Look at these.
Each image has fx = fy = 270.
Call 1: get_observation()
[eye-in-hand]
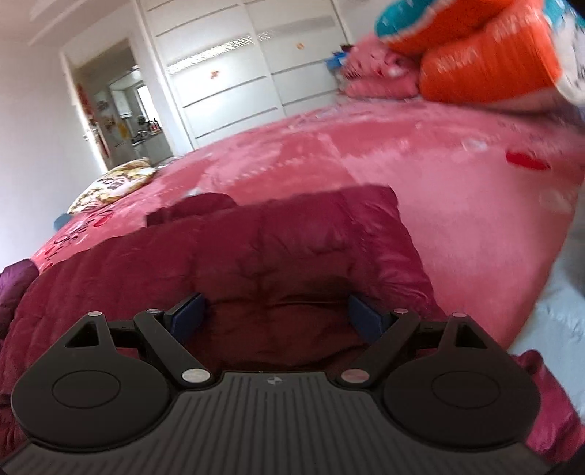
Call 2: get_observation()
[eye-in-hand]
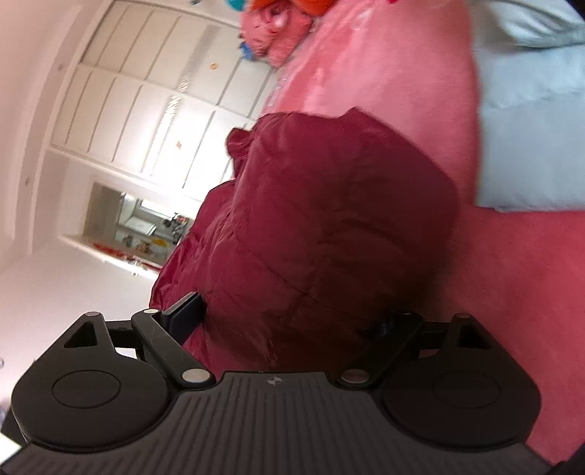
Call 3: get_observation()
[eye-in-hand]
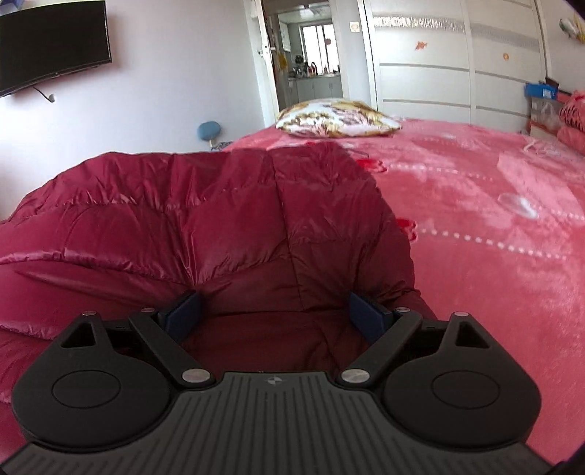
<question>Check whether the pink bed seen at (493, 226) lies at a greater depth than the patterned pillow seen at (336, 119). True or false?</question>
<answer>false</answer>
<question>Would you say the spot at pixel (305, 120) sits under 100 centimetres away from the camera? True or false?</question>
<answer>true</answer>
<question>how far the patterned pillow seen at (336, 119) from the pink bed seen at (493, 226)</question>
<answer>50 centimetres</answer>
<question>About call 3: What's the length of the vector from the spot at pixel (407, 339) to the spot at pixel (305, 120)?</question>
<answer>69 centimetres</answer>
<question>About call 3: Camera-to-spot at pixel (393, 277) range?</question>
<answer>13 centimetres</answer>
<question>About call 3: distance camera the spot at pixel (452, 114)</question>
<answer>147 centimetres</answer>
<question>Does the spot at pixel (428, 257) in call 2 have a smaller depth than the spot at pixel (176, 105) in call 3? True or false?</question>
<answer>true</answer>
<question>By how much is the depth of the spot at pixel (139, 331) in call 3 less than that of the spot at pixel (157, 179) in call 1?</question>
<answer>73 centimetres</answer>
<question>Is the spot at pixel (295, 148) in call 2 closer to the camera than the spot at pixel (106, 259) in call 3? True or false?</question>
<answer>true</answer>
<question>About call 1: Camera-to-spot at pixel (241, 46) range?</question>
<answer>163 centimetres</answer>
